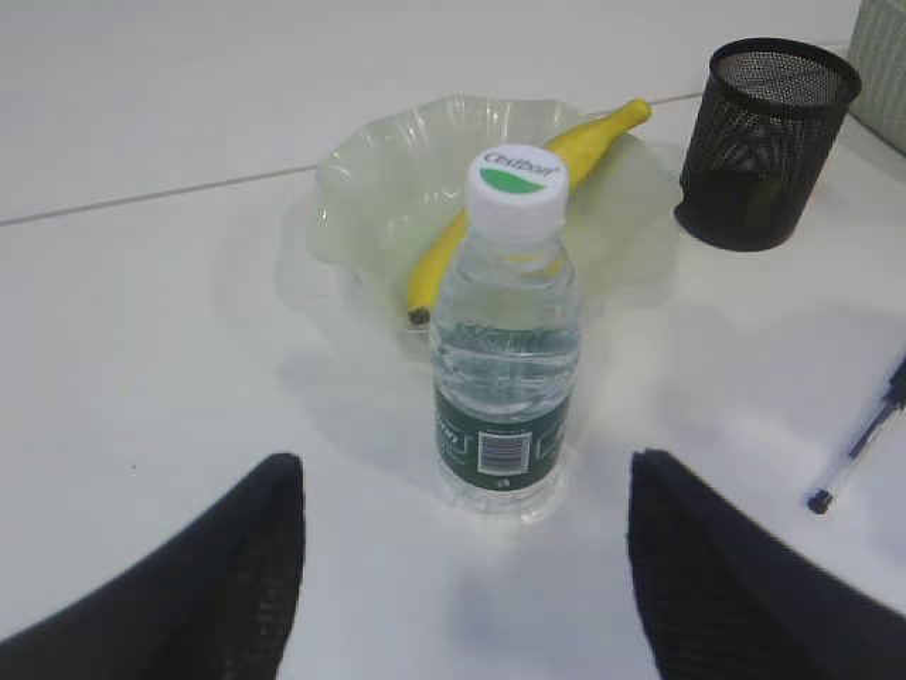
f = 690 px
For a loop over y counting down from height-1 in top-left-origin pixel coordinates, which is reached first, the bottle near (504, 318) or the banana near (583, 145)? the bottle
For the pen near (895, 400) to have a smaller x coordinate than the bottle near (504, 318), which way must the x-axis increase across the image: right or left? left
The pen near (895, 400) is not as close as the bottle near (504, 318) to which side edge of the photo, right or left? left
